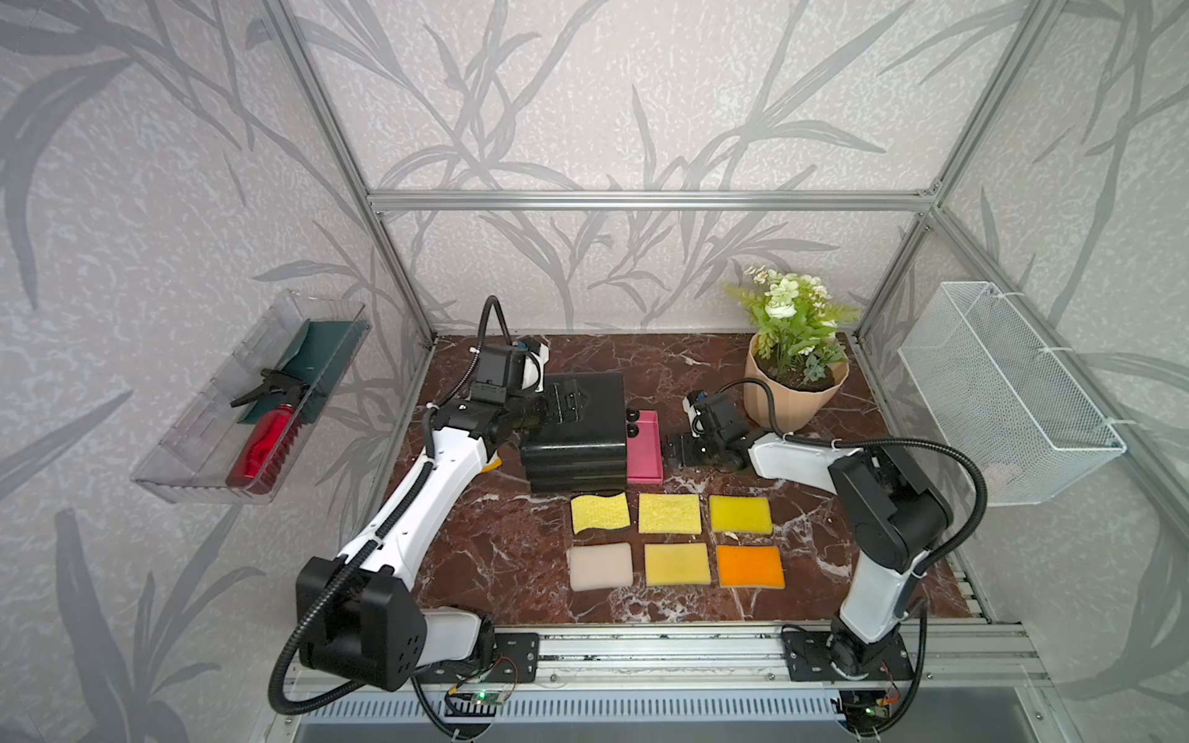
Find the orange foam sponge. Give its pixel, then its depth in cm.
(740, 566), 84.2 cm
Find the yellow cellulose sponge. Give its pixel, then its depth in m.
(657, 513), 0.901 m
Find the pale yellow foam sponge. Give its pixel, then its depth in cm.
(666, 563), 83.3 cm
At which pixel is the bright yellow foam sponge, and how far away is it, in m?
(752, 515), 0.901 m
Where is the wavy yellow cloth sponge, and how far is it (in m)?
(588, 511), 0.894 m
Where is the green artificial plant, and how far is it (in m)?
(786, 311), 0.852 m
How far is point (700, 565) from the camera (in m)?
0.831
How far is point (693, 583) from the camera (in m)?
0.823
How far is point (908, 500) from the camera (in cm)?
51.5
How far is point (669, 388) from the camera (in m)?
1.117
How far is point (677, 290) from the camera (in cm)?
117.3
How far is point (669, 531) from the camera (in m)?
0.880
